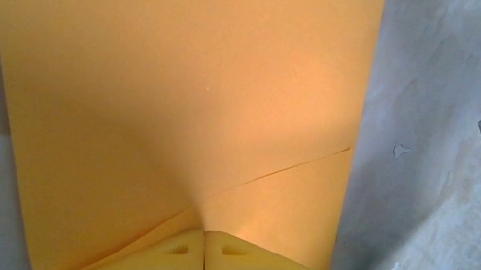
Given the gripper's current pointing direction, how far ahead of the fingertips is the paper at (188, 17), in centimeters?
0.8 centimeters.
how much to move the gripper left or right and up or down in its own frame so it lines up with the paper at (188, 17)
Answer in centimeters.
0.3 centimeters to the left, 5.5 centimeters up.
